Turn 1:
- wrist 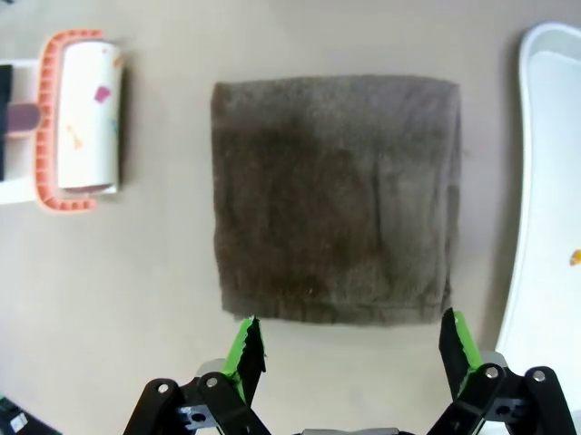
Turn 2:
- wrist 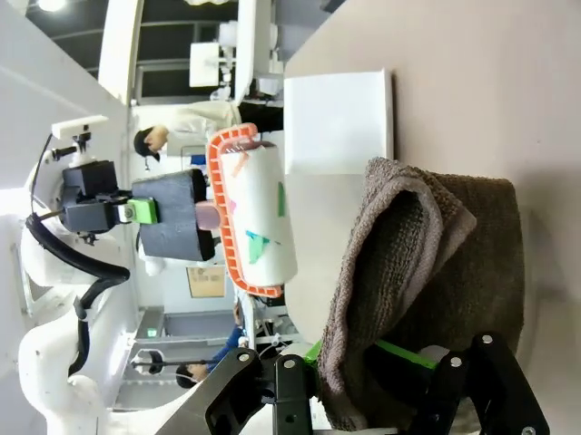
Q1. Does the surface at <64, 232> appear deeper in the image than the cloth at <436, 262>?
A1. yes

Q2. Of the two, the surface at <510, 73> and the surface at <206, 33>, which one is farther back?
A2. surface at <206, 33>

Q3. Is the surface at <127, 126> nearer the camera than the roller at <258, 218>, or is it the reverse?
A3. roller at <258, 218>

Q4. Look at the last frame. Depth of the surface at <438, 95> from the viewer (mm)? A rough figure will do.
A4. 235

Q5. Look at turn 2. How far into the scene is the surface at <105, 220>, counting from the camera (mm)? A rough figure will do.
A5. 288

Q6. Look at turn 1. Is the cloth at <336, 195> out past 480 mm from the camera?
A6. no

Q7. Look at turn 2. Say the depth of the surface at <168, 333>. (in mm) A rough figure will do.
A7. 5240

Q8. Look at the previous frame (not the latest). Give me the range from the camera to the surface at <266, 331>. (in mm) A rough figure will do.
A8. 235

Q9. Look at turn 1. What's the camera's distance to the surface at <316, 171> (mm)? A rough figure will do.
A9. 199

